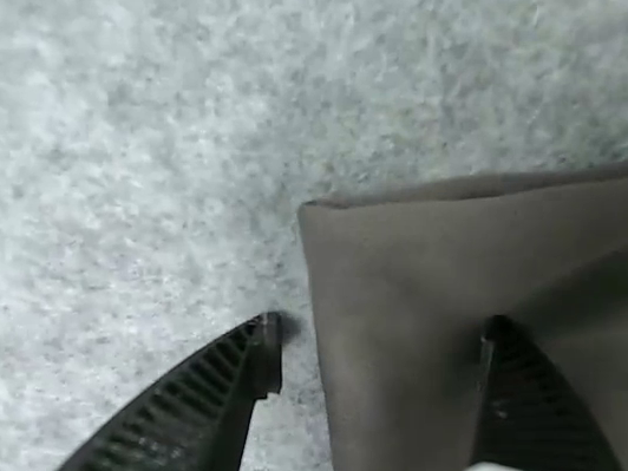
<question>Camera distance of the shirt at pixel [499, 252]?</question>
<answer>10.7 cm</answer>
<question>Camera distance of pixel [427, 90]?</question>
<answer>9.9 cm</answer>
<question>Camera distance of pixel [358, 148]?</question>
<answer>10.3 cm</answer>
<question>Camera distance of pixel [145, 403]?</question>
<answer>9.3 cm</answer>
